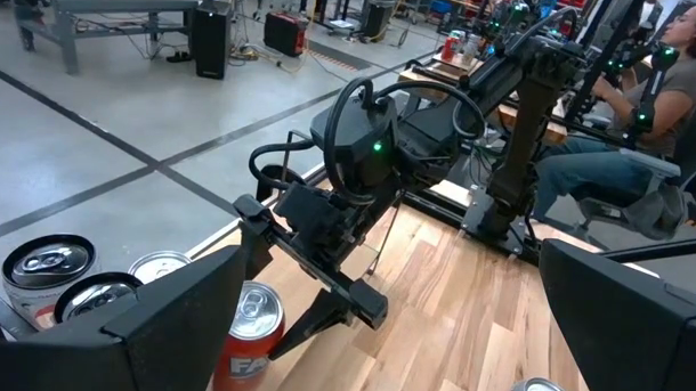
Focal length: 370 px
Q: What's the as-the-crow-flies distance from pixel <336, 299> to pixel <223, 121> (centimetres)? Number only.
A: 275
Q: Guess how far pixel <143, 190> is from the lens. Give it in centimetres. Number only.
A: 195
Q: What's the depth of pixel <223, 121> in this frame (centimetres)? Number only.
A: 281
